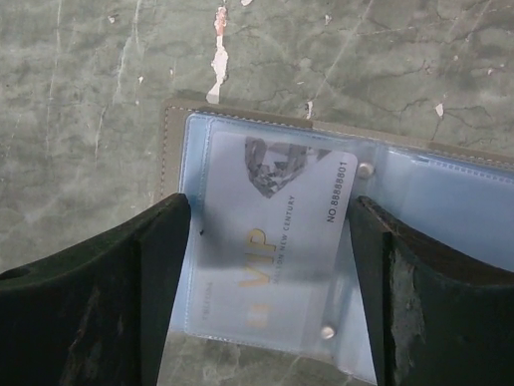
1. Determine whether the card holder at 466,204 is within 29 mm of the end-effector fingertips.
no
2. To get my fingers lined up with the pale silvery VIP card at 257,249, which way and how far do I move sideways in millimeters? No need to be exact.
left by 8
